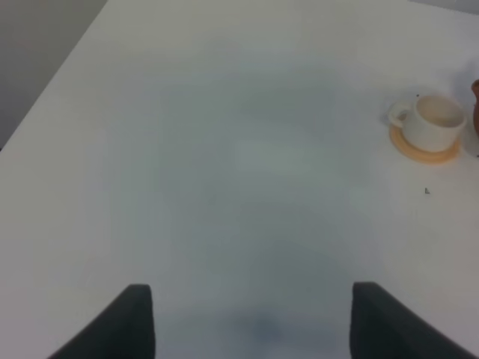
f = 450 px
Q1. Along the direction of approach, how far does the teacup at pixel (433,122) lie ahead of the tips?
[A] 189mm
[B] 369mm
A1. [B] 369mm

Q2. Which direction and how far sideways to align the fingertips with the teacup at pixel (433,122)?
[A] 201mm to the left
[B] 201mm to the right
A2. [B] 201mm to the right

